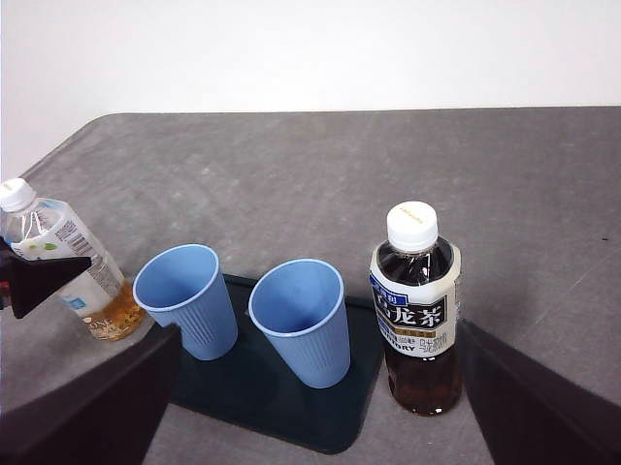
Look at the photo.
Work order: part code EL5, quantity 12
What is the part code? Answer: The part code is EL5.
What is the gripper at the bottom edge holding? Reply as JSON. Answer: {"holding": null}
What is the distance between the dark bottle at (416, 325) and the spot at (582, 395), measured point to point? (in cm) Digits only. Answer: 21.3
Is the dark bottle at (416, 325) set back farther from the camera than the spot at (582, 395)? (yes/no) Answer: yes
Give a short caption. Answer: Blue cups and bottled drinks on a table
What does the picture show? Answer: Two blue cups sit on a dark tray on a grey table, with a dark tea bottle to the right and a bottle of amber liquid to the left beside a black gripper.
